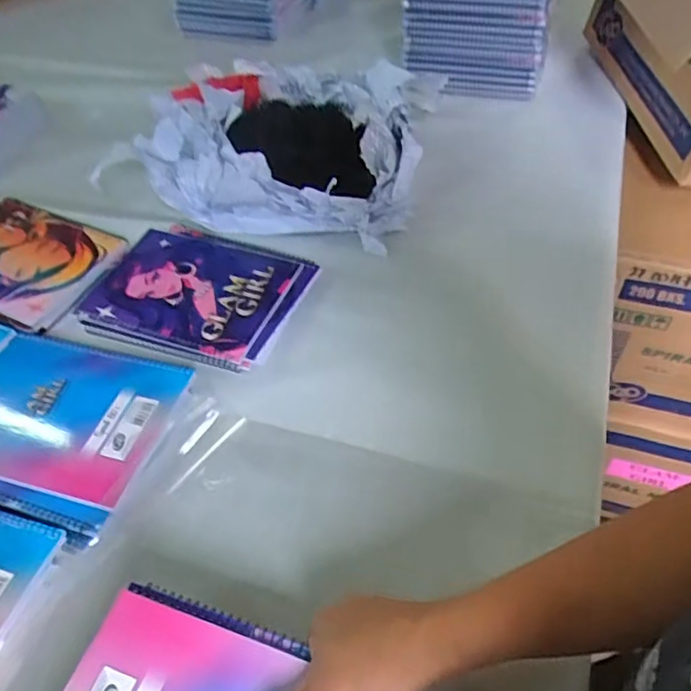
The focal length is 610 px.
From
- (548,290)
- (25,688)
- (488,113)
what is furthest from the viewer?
(488,113)

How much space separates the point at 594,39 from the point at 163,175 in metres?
0.78

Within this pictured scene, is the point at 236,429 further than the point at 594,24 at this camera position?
No

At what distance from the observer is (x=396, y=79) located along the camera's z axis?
0.77 m

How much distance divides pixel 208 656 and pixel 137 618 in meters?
0.05

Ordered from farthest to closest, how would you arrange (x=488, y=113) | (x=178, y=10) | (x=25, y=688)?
1. (x=178, y=10)
2. (x=488, y=113)
3. (x=25, y=688)

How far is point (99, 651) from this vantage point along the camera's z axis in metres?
0.37

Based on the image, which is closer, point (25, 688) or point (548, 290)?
point (25, 688)

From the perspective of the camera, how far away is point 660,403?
89.5cm

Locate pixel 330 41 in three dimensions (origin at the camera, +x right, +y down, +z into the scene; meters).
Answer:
(-0.030, -0.592, 1.182)

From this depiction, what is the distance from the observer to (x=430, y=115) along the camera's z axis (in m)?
0.83

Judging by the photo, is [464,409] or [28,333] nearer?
[464,409]

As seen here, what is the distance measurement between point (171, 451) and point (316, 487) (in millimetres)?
129

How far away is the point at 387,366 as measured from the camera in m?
0.58

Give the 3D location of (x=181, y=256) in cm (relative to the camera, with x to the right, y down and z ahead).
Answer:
(-18.3, -10.0, 68.1)

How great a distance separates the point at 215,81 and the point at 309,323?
361 millimetres

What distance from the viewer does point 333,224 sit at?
69.0cm

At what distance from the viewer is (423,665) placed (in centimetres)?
32.3

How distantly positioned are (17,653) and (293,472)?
0.23 m

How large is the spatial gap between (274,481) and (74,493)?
16.0 centimetres

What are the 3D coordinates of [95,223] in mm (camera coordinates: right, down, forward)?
(-310, -152, 753)

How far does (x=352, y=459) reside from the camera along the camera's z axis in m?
0.52

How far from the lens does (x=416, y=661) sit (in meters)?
0.33
